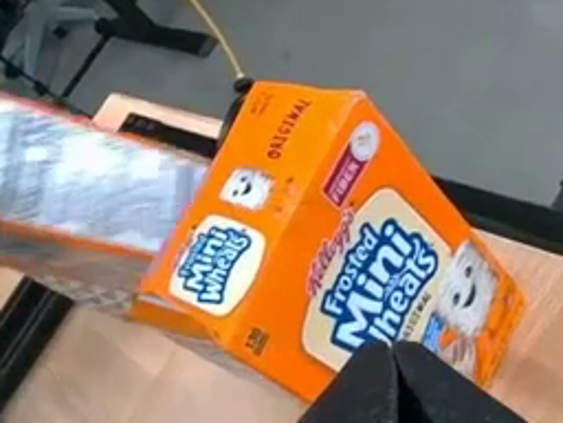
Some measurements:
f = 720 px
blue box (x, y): blue box not visible
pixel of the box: 31,181
